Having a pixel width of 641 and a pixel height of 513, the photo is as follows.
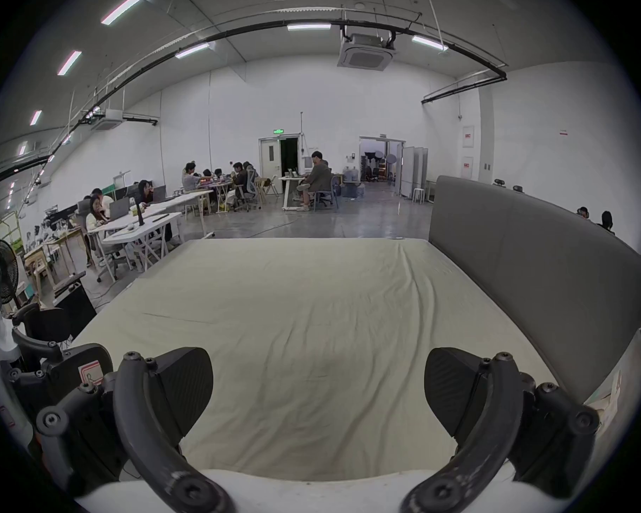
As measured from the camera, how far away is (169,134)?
18.209 feet

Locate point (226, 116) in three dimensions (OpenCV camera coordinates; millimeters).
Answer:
(-3389, -5016, 5548)

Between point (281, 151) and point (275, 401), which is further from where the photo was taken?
point (281, 151)

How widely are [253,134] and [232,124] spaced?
925 millimetres

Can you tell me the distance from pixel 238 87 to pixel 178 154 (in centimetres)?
346.9

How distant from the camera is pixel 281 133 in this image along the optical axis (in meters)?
5.97

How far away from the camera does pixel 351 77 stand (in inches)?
199.05

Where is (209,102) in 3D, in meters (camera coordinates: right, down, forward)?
(-4.119, -5.705, 5.211)

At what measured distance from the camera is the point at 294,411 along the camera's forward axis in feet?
1.29

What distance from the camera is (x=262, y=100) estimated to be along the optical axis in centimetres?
538.9

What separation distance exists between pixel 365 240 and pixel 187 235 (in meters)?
3.35

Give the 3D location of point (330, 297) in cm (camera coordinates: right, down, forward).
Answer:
(4.0, 16.9, 82.0)

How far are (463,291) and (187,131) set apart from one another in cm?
905.2

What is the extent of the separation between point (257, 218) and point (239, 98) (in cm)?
521.0

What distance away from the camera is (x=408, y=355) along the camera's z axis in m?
0.54

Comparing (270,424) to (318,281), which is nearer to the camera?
(270,424)

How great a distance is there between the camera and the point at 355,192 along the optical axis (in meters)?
5.91

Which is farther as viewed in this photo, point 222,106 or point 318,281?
point 222,106

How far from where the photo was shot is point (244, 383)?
0.46m

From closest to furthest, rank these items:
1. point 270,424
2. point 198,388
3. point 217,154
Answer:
point 198,388, point 270,424, point 217,154

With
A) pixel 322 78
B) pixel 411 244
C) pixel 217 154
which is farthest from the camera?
pixel 217 154

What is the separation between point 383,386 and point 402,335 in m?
0.21

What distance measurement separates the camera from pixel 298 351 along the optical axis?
0.57 meters
